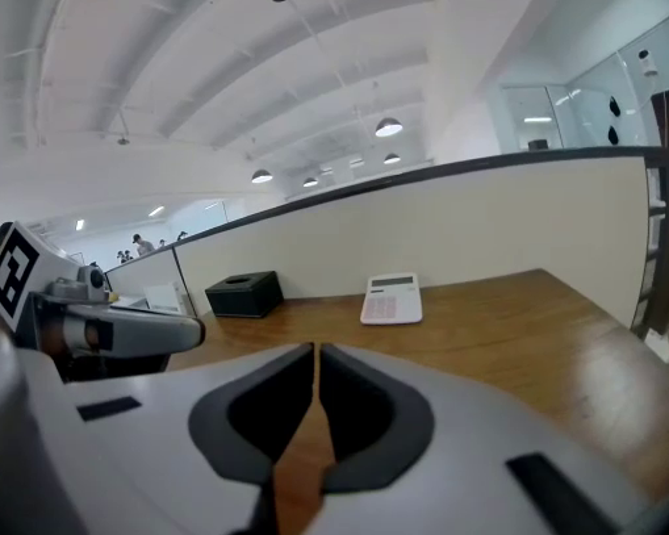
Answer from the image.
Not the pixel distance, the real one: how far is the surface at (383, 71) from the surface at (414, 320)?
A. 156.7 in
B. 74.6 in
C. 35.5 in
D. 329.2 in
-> A
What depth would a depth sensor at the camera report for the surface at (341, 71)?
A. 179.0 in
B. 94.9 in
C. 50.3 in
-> B
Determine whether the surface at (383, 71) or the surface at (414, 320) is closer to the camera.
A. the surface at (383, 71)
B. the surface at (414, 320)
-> B
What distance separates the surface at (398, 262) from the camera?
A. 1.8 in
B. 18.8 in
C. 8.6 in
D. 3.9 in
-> B
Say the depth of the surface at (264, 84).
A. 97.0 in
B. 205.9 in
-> A
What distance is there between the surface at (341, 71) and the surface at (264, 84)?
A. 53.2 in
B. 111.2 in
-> A
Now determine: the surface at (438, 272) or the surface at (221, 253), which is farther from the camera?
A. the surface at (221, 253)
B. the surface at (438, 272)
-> A
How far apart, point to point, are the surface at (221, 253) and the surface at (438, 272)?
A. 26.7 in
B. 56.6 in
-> A
